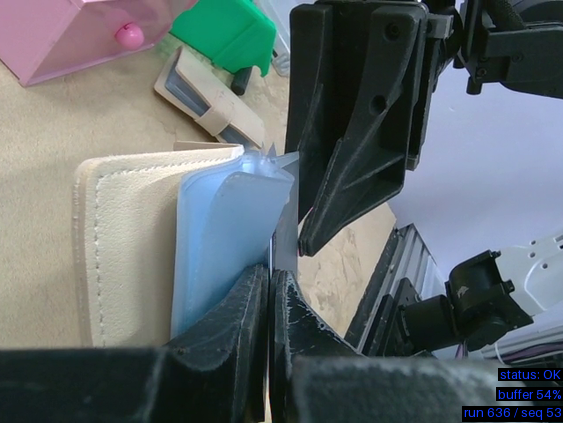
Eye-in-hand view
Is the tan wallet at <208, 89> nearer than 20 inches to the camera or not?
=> Yes.
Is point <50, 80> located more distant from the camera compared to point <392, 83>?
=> Yes.
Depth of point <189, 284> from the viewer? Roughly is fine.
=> 4 inches.
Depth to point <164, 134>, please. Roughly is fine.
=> 12 inches.
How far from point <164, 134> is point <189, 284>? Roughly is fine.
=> 9 inches.
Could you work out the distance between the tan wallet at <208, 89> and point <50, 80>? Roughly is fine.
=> 5 inches.
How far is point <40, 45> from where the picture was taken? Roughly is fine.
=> 8 inches.
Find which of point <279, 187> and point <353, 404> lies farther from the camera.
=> Point <279, 187>.
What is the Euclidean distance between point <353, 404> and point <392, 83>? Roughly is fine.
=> 7 inches.
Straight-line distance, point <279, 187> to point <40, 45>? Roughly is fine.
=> 7 inches.
